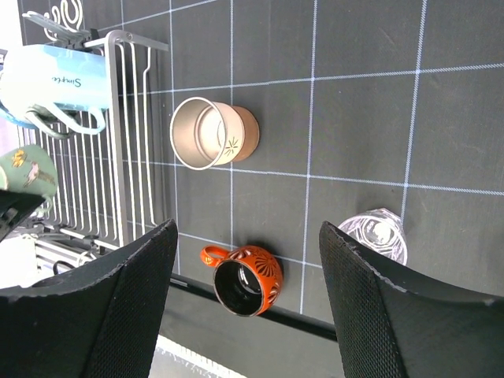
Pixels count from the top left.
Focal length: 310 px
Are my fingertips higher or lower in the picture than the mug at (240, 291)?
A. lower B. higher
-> B.
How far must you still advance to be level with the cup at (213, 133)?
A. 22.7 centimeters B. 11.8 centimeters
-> A.
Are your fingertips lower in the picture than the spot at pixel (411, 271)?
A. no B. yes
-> A.
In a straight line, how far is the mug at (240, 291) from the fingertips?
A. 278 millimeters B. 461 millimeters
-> A.
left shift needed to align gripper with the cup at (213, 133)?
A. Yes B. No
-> A.
